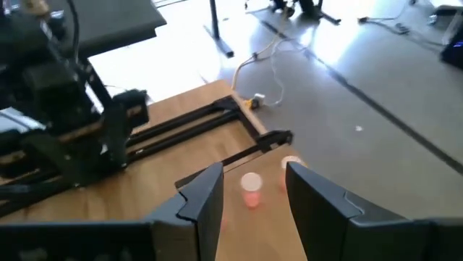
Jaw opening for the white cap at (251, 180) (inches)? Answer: 1.1
